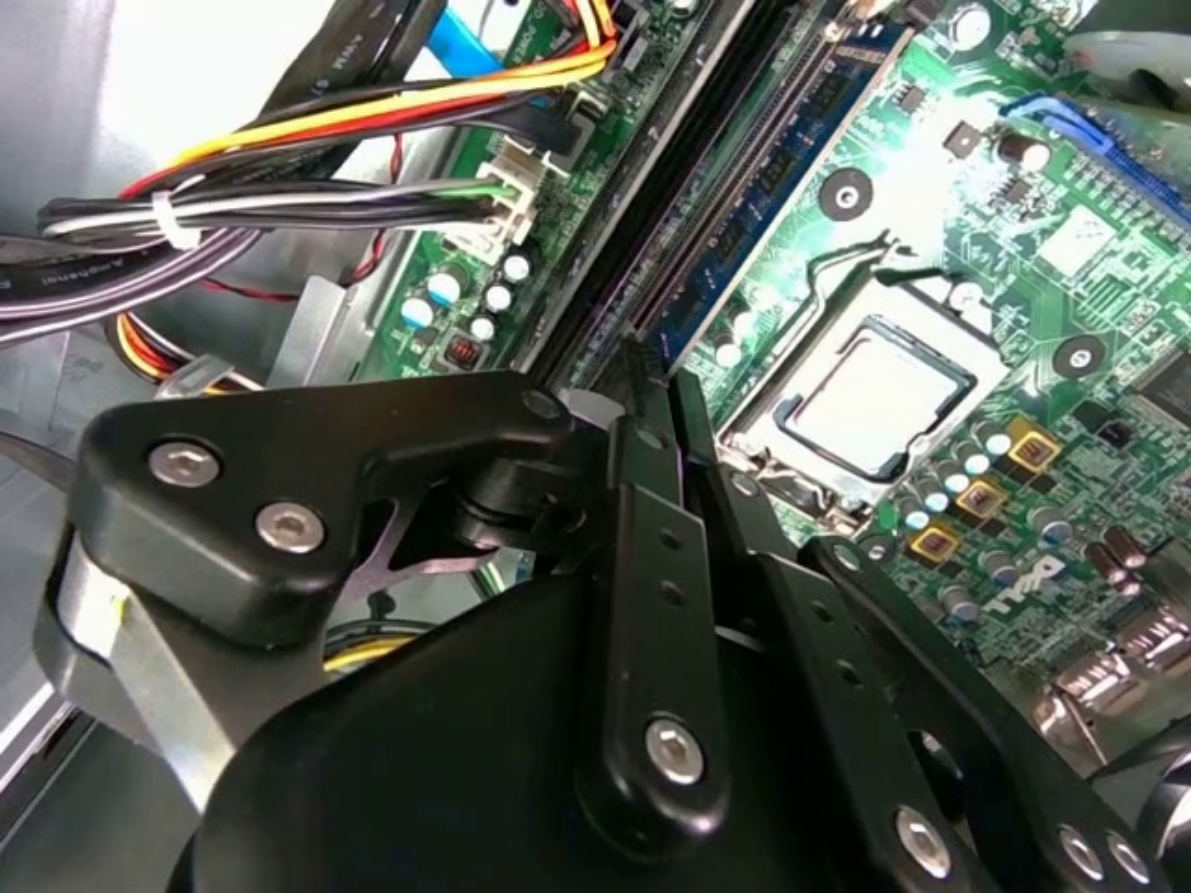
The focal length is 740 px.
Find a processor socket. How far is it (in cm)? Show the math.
Pixel: (886, 371)
Endpoints: (773, 478), (944, 307)
Size in the image = √((944 - 773)² + (478 - 307)²) = 242 px
Actual size ≈ 6.1 cm
Distance from the camera = focal length · actual size / size in the image = 740 · 6.1 / 242 = 18.7 cm
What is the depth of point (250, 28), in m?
0.173
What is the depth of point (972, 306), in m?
0.176
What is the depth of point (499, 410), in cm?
11.1
